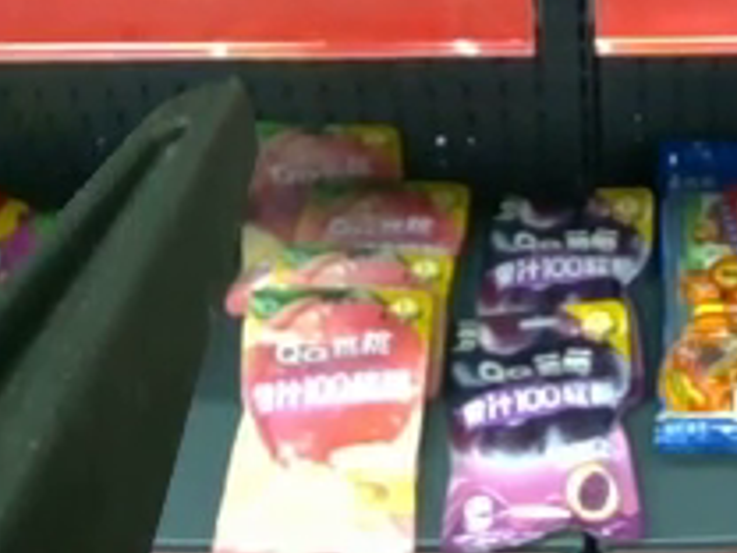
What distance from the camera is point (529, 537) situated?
24.59 inches

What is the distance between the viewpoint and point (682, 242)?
696 mm

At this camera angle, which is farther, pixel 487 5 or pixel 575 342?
pixel 575 342

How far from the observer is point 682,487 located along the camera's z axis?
0.631 m

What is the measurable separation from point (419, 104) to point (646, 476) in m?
0.294

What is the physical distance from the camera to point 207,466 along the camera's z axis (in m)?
0.705

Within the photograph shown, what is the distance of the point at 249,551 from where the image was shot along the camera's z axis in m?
0.661

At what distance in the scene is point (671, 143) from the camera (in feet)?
2.444

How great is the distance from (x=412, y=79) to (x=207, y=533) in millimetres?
305

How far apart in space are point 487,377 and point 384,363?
2.38 inches

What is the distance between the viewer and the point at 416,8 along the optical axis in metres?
0.341

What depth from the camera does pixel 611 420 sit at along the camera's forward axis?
0.653 metres

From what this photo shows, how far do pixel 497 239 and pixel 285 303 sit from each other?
139mm

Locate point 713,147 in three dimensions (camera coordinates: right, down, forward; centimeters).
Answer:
(22.6, -8.4, 73.8)

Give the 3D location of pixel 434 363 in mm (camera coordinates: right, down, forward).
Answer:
(42, 51, 704)

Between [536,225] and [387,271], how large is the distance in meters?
0.102

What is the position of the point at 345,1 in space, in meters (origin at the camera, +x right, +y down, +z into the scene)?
(-0.006, -0.080, 0.345)

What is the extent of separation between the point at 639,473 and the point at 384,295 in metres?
0.184

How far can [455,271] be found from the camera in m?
0.758
